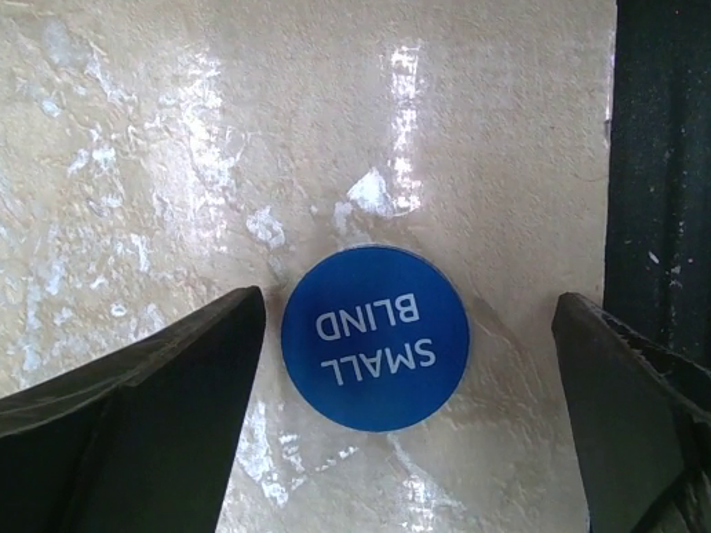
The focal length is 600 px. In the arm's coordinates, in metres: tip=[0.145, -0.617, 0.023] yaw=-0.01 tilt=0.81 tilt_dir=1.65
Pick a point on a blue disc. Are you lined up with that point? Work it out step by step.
Blue disc: at (375, 333)
Where the gripper would land if lowered straight down: (410, 300)
Error right in the picture ≈ -0.009 m
Error up in the picture ≈ -0.009 m
Picture right, in the arm's axes = (cos(yaw), sin(yaw)) = (cos(-0.01), sin(-0.01)) = (1.000, -0.010)
Picture up, in the arm's axes = (-sin(yaw), cos(yaw)) = (0.010, 1.000)
Move = error right * picture right + error up * picture up = -0.009 * (1.000, -0.010) + (-0.009) * (0.010, 1.000) = (-0.009, -0.009) m
Goal = tip + move = (0.145, -0.617) + (-0.009, -0.009) = (0.136, -0.626) m
Length of the move = sqrt((-0.009)^2 + (-0.009)^2) = 0.013 m
Lined up (within 0.02 m)? 0.013 < 0.02, so yes
